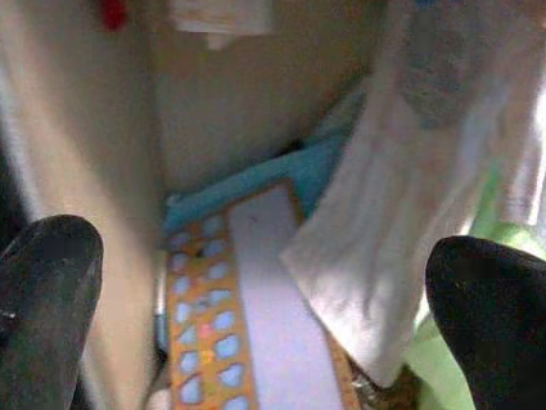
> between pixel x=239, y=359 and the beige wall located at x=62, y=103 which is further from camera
Pixel x=239, y=359.
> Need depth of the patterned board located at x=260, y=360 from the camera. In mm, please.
602 mm.
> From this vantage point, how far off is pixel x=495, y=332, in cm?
8 cm.
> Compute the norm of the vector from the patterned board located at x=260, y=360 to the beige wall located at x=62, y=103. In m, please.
0.35 m.
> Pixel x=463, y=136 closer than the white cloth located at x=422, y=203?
Yes.
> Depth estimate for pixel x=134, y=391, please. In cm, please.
62 cm.
